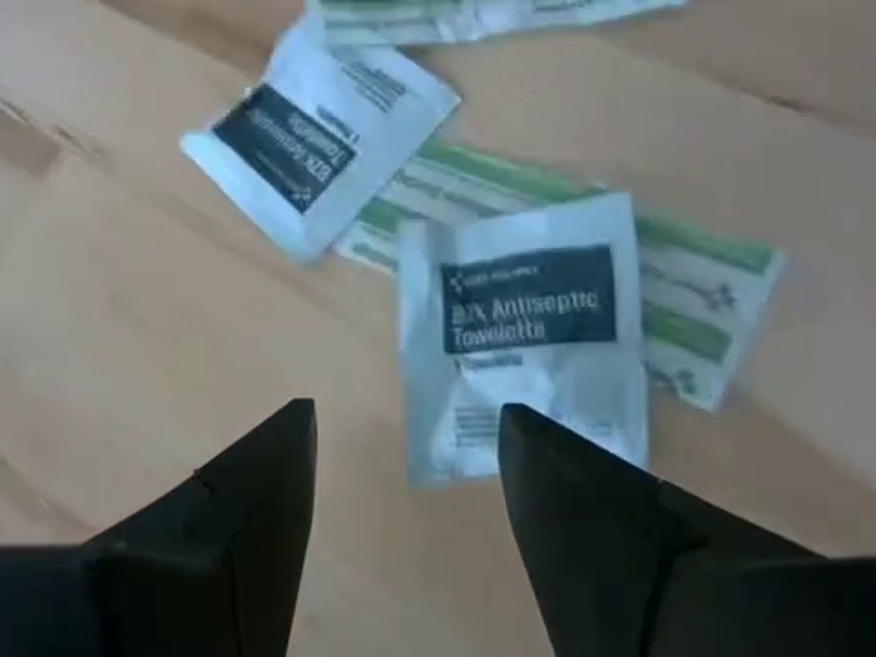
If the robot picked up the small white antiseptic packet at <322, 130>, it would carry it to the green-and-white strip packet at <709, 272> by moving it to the right in the frame.
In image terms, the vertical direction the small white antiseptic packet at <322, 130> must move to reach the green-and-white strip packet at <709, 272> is down.
